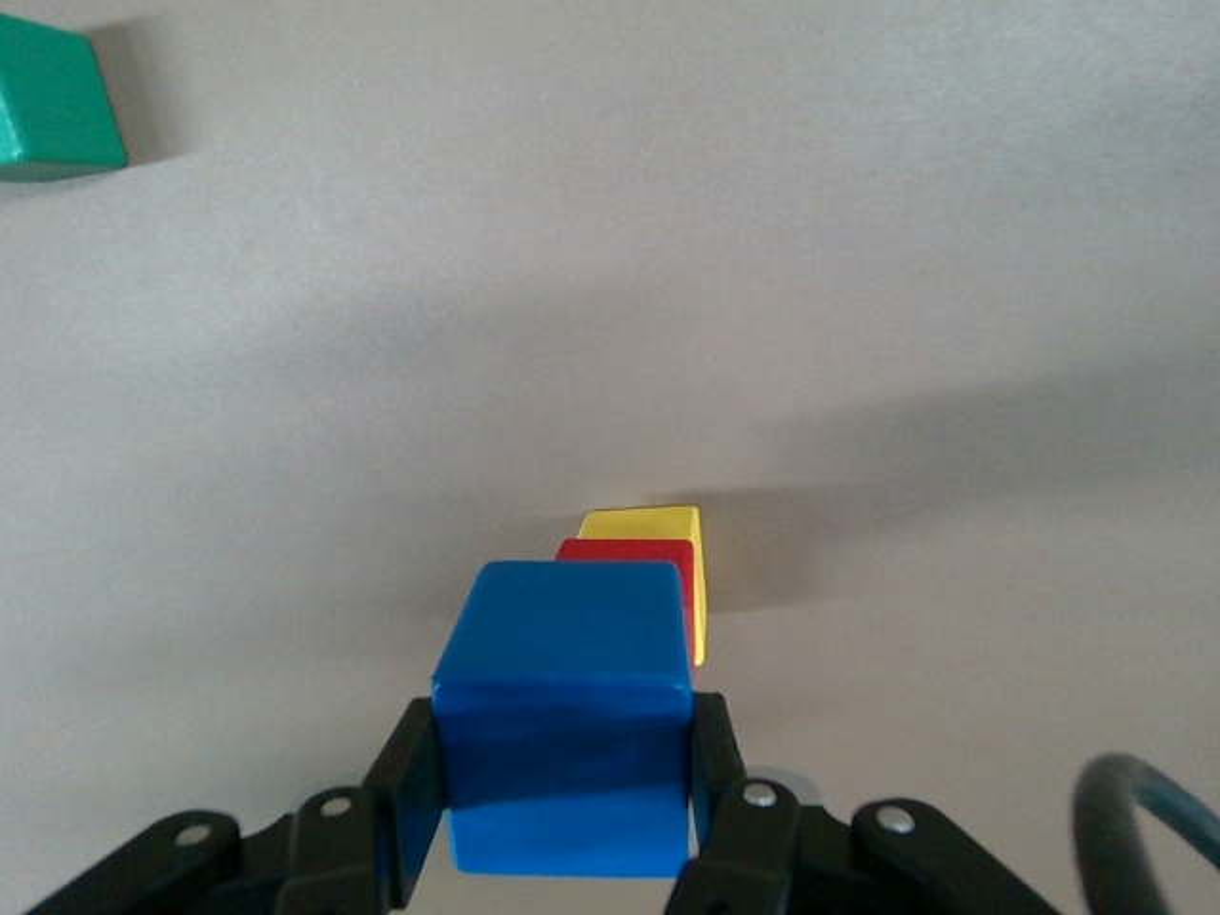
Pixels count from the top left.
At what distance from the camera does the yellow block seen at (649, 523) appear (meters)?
0.309 m
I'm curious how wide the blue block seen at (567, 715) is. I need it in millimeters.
49 mm
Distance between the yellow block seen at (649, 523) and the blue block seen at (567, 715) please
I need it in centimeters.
17.2 cm
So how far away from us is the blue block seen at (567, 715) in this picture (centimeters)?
14.1 cm
